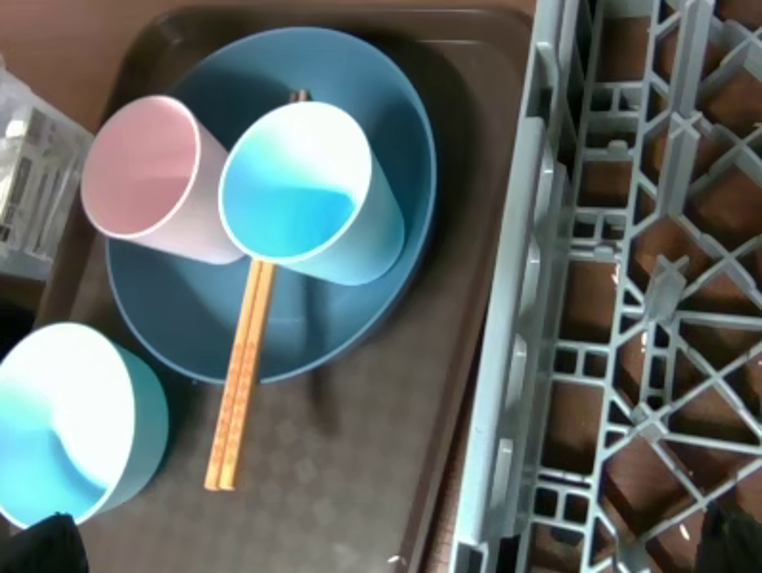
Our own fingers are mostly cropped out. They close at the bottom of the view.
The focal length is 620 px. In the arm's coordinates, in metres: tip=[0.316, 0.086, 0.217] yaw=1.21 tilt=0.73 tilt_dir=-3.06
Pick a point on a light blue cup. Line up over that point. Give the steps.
Light blue cup: at (73, 416)
Going straight down, the gripper lands at: (540, 508)
Error right in the image ≈ -0.299 m
Error up in the image ≈ 0.050 m
Image right, in the arm's axes = (cos(yaw), sin(yaw)) = (cos(1.21), sin(1.21)) = (0.353, 0.936)
Image up, in the arm's axes = (-sin(yaw), cos(yaw)) = (-0.936, 0.353)
Move = error right × image right + error up × image up = -0.299 × (0.353, 0.936) + 0.050 × (-0.936, 0.353) = (-0.152, -0.262) m
New position = tip + move = (0.316, 0.086) + (-0.152, -0.262) = (0.164, -0.176) m
Length of the move = √((-0.152)² + (-0.262)²) = 0.303 m
Lined up to begin with (within 0.02 m)? 0.303 ≥ 0.02, so no
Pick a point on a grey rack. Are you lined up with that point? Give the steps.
Grey rack: at (615, 121)
Going straight down, the gripper lands at: (540, 508)
Error right in the image ≈ 0.046 m
Error up in the image ≈ 0.187 m
Image right, in the arm's axes = (cos(yaw), sin(yaw)) = (cos(1.21), sin(1.21)) = (0.353, 0.936)
Image up, in the arm's axes = (-sin(yaw), cos(yaw)) = (-0.936, 0.353)
Move = error right × image right + error up × image up = 0.046 × (0.353, 0.936) + 0.187 × (-0.936, 0.353) = (-0.159, 0.109) m
New position = tip + move = (0.316, 0.086) + (-0.159, 0.109) = (0.157, 0.195) m
Length of the move = √((-0.159)² + 0.109²) = 0.193 m
Lined up (within 0.02 m)? 0.193 ≥ 0.02, so no
